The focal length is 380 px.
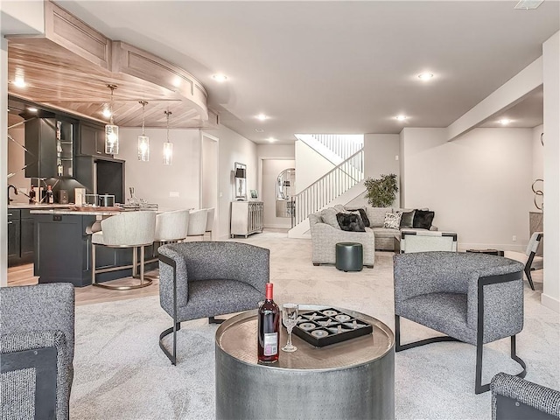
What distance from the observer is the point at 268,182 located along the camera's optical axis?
13477 millimetres

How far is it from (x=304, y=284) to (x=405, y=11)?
3.15 metres

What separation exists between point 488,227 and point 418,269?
7.10 metres

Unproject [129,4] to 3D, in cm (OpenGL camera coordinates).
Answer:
(-132, 179, -333)

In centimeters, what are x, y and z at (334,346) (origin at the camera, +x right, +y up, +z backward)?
(25, -61, -172)

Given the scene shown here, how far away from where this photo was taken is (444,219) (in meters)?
8.73

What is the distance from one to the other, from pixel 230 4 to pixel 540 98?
5580 millimetres

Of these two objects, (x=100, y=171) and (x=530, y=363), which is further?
(x=100, y=171)

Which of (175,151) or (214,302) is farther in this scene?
(175,151)

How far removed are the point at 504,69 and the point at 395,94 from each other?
5.17 ft

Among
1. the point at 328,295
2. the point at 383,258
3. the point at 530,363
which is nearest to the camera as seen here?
the point at 530,363

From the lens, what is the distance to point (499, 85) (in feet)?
18.2

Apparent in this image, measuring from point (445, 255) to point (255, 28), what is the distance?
2.75 m

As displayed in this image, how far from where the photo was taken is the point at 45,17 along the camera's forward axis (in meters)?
3.30

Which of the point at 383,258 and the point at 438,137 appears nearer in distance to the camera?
the point at 383,258

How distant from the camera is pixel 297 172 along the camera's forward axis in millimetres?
10930

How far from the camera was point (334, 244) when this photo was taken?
20.0ft

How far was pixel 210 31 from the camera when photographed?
152 inches

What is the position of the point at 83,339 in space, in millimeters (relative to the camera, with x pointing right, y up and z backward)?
(-1487, -984, -2885)

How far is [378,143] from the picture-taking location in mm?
9789

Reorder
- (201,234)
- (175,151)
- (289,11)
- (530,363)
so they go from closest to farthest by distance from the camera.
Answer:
(530,363)
(289,11)
(201,234)
(175,151)

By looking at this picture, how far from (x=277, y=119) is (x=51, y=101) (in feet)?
13.7

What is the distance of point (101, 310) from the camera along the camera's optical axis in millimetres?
3641
